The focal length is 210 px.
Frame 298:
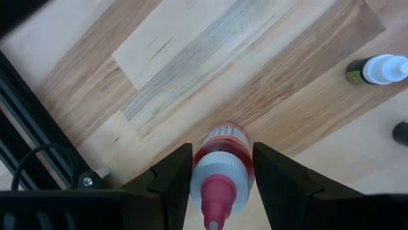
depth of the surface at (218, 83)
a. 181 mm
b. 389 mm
a. 181 mm
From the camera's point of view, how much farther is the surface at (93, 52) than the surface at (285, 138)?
28 mm.
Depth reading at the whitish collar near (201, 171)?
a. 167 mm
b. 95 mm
b. 95 mm
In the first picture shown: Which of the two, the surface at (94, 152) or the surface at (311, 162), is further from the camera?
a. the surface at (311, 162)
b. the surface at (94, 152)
b. the surface at (94, 152)
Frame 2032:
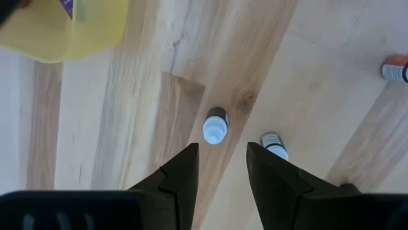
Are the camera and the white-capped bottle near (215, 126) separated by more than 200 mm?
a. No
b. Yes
a. No
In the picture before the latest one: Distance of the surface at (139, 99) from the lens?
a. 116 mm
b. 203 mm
b. 203 mm
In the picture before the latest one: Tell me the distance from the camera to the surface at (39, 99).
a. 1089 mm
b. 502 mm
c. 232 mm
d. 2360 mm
c. 232 mm
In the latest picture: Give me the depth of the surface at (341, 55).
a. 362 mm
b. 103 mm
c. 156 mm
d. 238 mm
c. 156 mm
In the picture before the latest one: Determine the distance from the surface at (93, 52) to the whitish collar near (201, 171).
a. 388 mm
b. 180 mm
b. 180 mm
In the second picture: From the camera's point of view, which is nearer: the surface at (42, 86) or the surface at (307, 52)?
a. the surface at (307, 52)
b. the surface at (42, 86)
a. the surface at (307, 52)
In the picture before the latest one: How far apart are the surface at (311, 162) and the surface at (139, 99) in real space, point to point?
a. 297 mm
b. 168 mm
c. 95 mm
b. 168 mm
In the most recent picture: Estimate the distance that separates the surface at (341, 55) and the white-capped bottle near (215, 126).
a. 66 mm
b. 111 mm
b. 111 mm
